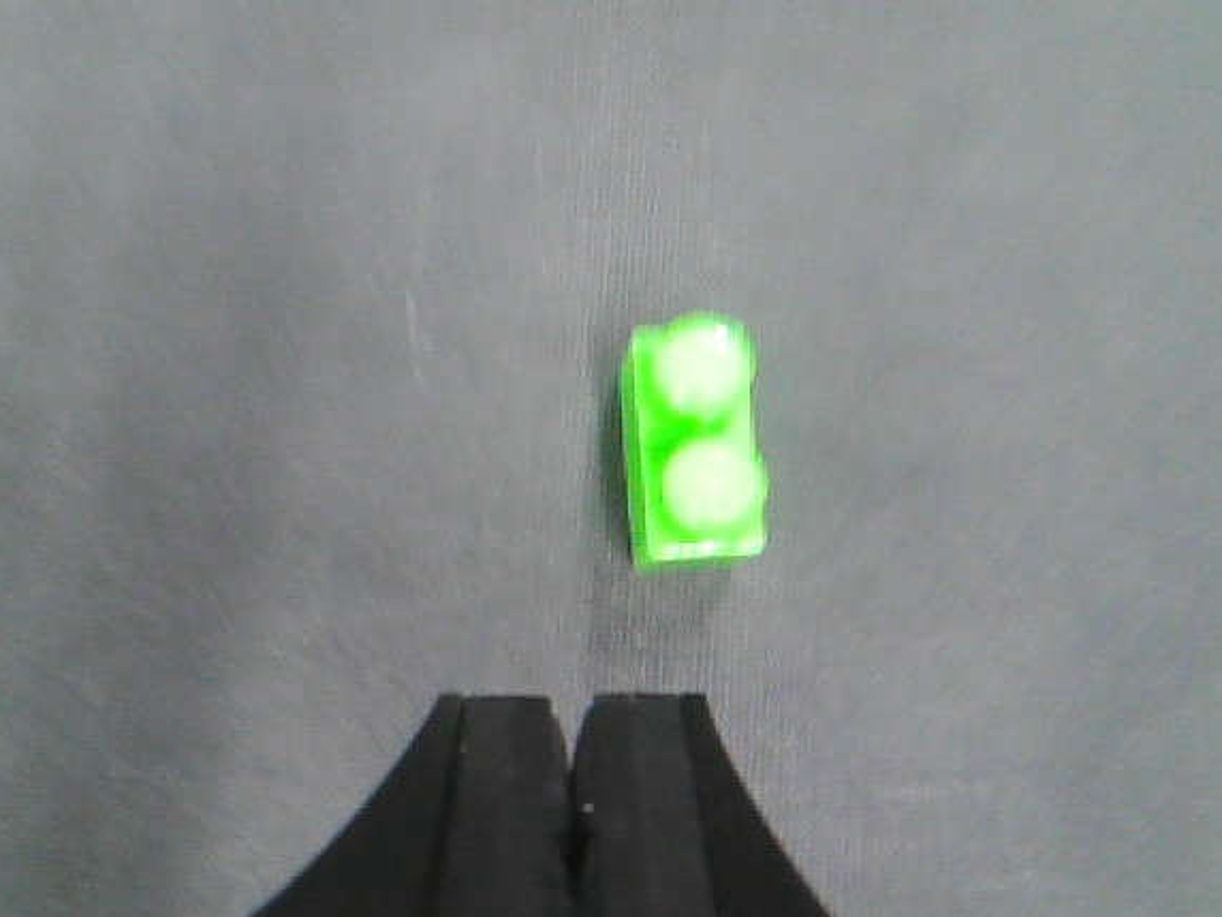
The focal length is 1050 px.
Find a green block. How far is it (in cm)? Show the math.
Position in the image: (693, 464)
Edges: (683, 318), (703, 563)
Size in pixels = sqrt((703 - 683)**2 + (563 - 318)**2) = 246 px
Physical size ~ 6.5 cm
Depth = focal length * physical size / size in pixels = 1050 * 6.5 / 246 = 27.7 cm
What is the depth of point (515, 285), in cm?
33.3
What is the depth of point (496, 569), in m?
0.313
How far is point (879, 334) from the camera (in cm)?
33.4
